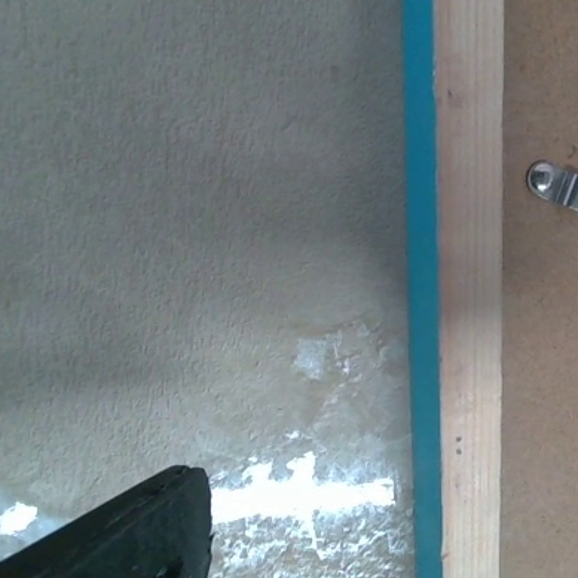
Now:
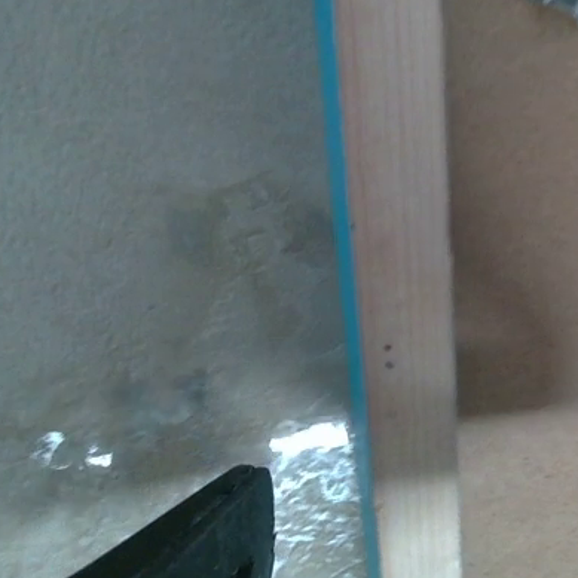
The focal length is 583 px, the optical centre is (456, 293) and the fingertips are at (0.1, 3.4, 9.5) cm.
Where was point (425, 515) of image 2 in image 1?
[476, 561]
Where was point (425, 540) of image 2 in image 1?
out of view
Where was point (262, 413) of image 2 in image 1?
[349, 484]
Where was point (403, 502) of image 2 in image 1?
[462, 552]
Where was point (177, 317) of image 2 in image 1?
[297, 415]
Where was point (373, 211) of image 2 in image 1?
[455, 348]
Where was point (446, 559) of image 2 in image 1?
out of view
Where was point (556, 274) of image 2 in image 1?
[567, 381]
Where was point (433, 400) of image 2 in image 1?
[486, 476]
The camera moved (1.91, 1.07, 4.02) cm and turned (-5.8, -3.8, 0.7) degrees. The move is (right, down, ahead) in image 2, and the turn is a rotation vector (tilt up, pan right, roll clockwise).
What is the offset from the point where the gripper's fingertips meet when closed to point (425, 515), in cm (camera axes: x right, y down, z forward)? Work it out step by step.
Match in image 1: (476, 561)
Lens distortion: small
With the camera's turn undone = (476, 561) rotated by (5.8, 3.8, -0.7) degrees = (516, 493)
Parallax in x = 516 - 425 = 91 px
Pixels from centre = 516 - 456 = 60 px
Depth = (focal length × move right - pixels from centre × move ahead) / parallax = (583 × 1.91 - 60 × 4.02) / 91 = (1113.53 - 241.2) / 91 = 872.33 / 91 = 9.6 cm
Right of the camera = (x - centre x) × depth / focal length = (425 - 456) × 9.6 / 583 = -0.5 cm
Down from the camera = (y - centre y) × depth / focal length = (515 - 293) × 9.6 / 583 = 3.7 cm
From the fingertips = (right, down, depth) - fingertips = (-0.5, 3.7, 9.6) - (0.1, 3.4, 9.5) = (-0.6, 0.3, 0.1) cm
Between the fingers? yes
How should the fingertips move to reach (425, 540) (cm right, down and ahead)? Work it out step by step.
Match in image 1: out of view, so can't triangulate
Estimated depth ≈ 9.9 cm
Right of the camera = (x - centre x) × depth / focal length = (425 - 456) × 9.9 / 583 = -0.5 cm
Down from the camera = (y - centre y) × depth / focal length = (540 - 293) × 9.9 / 583 = 4.2 cm
From the fingertips = (right, down, depth) - fingertips = (-0.5, 4.2, 9.9) - (0.1, 3.4, 9.5) = (-0.6, 0.8, 0.4) cm
Between the fingers? yes
